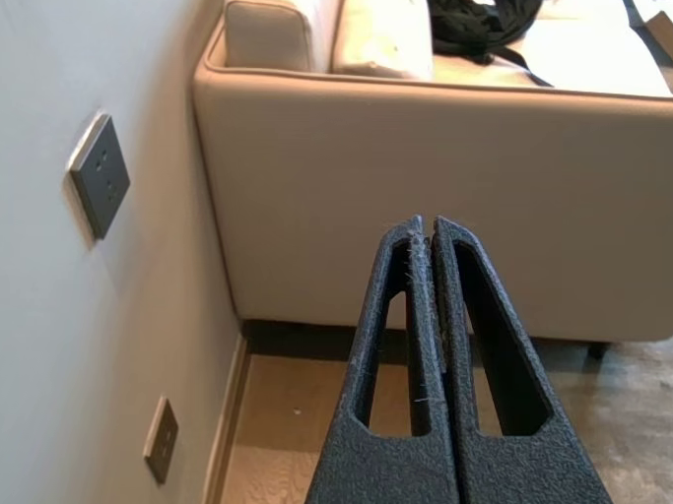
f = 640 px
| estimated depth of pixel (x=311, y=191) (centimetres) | 99.2 |
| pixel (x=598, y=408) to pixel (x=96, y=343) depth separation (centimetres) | 64.3 |
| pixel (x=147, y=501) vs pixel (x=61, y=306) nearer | pixel (x=61, y=306) |
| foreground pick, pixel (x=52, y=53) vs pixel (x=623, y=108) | pixel (x=52, y=53) |
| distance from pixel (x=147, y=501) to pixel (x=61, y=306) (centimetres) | 35.4 |
